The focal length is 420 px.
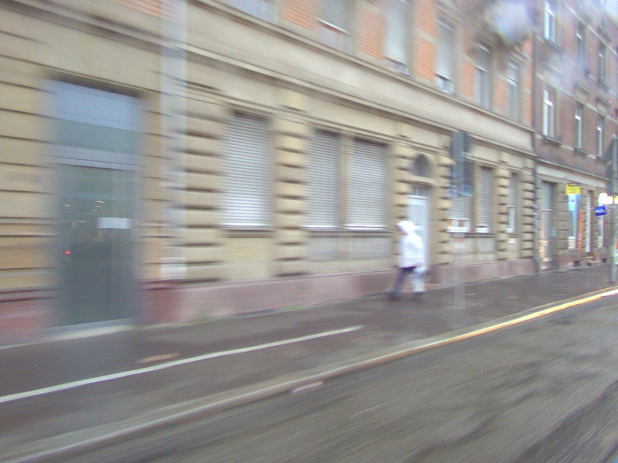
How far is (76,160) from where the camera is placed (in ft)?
19.0

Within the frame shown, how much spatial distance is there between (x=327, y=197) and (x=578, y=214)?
14.8m

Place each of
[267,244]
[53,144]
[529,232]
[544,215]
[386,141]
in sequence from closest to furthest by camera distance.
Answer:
1. [53,144]
2. [267,244]
3. [386,141]
4. [529,232]
5. [544,215]

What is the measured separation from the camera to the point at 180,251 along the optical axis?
643cm

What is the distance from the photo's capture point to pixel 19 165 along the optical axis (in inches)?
204

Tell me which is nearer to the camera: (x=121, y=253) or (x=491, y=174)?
(x=121, y=253)

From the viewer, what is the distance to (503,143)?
13.1 meters

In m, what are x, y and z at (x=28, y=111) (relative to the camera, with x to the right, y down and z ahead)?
(-3.50, -1.44, 5.24)

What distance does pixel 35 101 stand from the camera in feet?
17.3

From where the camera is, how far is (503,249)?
13457 millimetres

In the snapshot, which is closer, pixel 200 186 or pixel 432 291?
pixel 200 186

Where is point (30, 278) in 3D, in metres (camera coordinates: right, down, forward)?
(-3.47, 0.57, 5.26)

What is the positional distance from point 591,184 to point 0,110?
69.3 feet

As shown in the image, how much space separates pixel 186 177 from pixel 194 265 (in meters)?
1.33

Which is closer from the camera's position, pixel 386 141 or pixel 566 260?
pixel 386 141

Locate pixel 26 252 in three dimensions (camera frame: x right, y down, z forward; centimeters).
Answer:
(-352, 26, 525)

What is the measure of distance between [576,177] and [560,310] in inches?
457

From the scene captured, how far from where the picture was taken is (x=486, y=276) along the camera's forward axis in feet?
40.9

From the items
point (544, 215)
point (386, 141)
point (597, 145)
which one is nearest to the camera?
point (386, 141)

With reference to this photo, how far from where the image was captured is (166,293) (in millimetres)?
6338

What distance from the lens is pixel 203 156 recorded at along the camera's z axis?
22.0 feet

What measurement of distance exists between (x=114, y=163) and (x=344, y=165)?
179 inches

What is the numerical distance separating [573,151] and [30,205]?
62.1 feet
